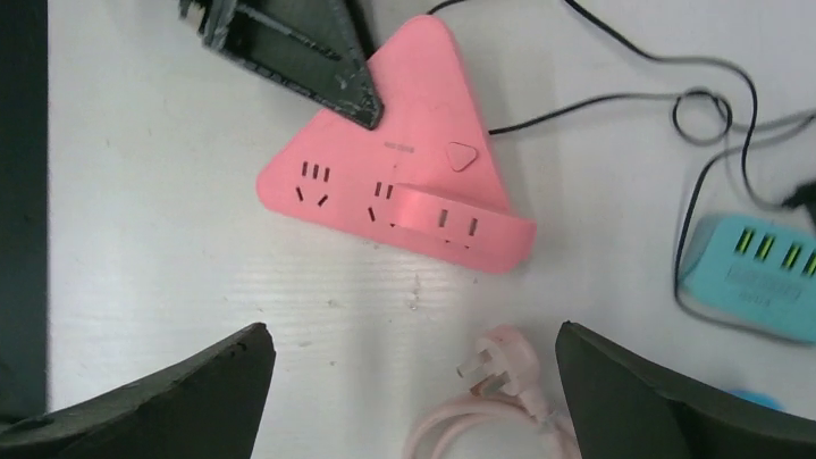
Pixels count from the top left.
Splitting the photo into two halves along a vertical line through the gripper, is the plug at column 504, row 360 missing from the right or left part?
left
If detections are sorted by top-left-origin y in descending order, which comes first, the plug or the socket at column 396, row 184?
the plug
